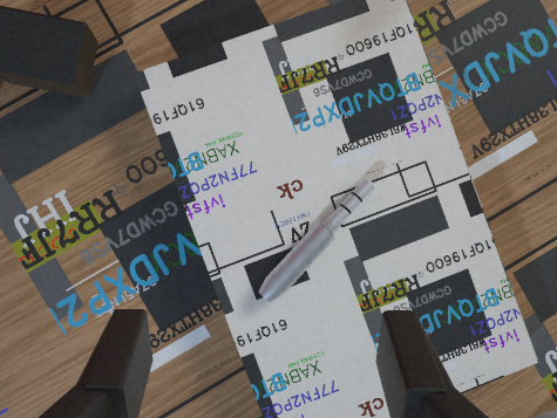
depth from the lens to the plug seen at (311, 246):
9.2 inches
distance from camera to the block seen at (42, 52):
8.9 inches
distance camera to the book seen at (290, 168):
9.7 inches
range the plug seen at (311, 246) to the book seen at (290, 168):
1.5 inches
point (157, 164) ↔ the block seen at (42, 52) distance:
2.8 inches
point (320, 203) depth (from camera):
9.7 inches
